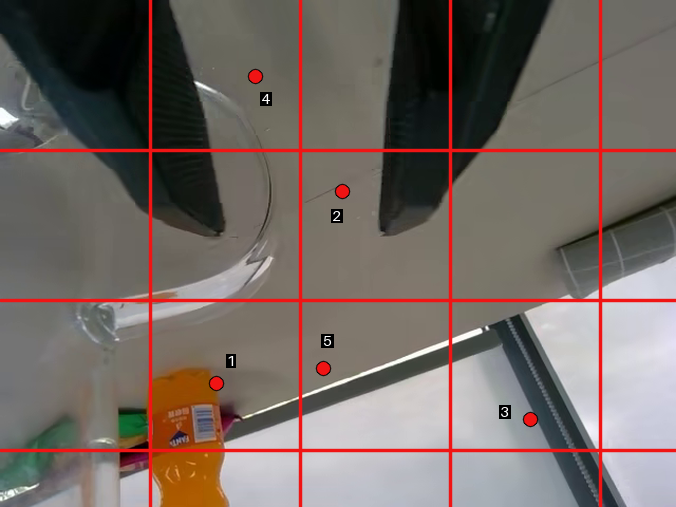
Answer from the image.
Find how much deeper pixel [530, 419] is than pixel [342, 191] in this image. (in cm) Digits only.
41.8
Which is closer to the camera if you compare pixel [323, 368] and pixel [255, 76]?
pixel [255, 76]
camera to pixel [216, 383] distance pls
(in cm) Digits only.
42.6
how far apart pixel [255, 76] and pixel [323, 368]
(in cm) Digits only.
40.0
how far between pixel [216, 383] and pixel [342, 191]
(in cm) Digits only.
30.6
